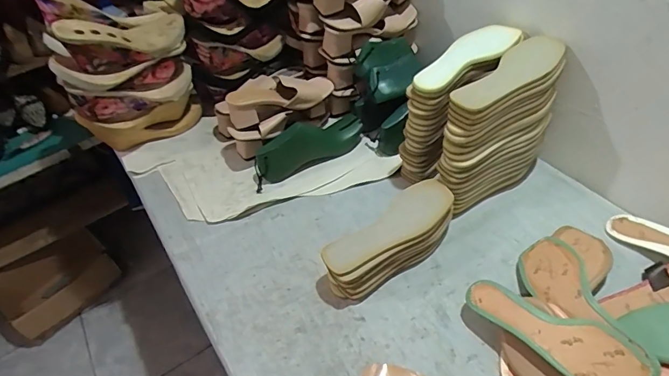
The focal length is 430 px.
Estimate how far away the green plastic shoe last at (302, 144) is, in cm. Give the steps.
Edge pixels: (255, 166), (360, 121)
Real size ~ 24.0 cm
Size in the image = sqrt((360 - 255)**2 + (166 - 121)**2) = 114 px
Depth = focal length * real size / size in the image = 430 * 24.0 / 114 = 90.5 cm
